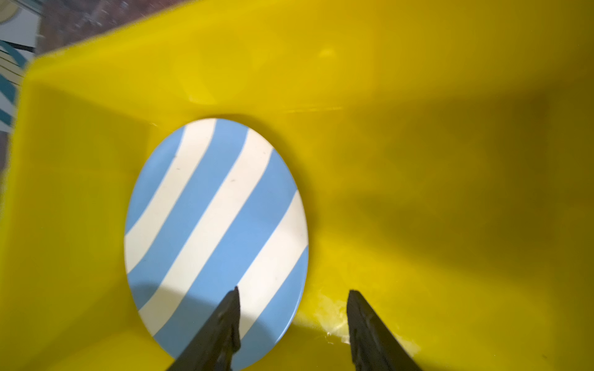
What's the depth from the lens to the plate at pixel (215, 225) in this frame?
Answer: Close to 18.4 cm.
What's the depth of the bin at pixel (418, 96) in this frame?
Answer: Close to 13.4 cm.
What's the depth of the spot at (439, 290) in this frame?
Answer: Close to 12.9 cm.
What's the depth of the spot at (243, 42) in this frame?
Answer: Close to 10.2 cm.
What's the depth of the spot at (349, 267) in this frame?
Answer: Close to 14.9 cm.
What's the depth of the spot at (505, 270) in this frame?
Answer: Close to 11.8 cm.
